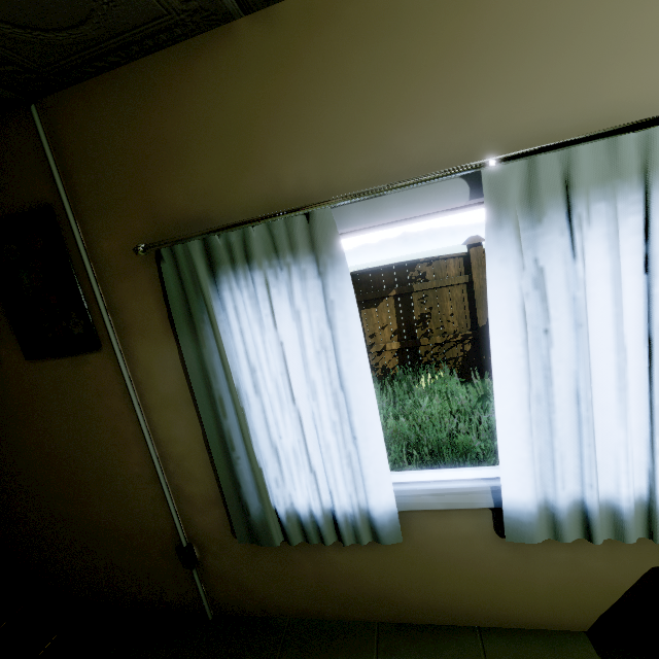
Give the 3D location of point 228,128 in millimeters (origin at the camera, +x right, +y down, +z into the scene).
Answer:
(-398, -790, 1293)

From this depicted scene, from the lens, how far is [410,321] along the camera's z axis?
6.14 meters

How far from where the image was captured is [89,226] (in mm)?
1508

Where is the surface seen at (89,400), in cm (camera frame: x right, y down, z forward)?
(-128, 38, 176)

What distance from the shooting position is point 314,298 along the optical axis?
1344mm

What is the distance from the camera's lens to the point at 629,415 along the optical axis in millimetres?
1218

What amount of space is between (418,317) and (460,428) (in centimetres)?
248

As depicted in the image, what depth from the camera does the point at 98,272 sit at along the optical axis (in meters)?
1.56

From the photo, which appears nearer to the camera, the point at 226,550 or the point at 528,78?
the point at 528,78

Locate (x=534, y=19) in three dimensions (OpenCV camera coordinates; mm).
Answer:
(650, -983, 1043)

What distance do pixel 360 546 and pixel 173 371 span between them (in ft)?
4.20

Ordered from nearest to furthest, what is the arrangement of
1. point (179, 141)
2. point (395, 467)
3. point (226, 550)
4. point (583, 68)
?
point (583, 68) < point (179, 141) < point (226, 550) < point (395, 467)

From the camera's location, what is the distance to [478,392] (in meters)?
5.65

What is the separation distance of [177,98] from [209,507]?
6.34ft

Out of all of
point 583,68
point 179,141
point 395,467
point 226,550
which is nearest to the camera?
point 583,68

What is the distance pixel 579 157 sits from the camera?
3.46 ft

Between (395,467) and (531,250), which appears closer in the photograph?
(531,250)

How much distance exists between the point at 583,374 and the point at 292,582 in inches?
69.3

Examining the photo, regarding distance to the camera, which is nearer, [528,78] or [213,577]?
[528,78]

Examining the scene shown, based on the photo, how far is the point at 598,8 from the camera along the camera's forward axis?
39.7 inches

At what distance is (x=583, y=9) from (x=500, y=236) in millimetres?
697

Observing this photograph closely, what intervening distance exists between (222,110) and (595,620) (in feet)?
8.99

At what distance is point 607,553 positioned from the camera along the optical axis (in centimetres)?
142
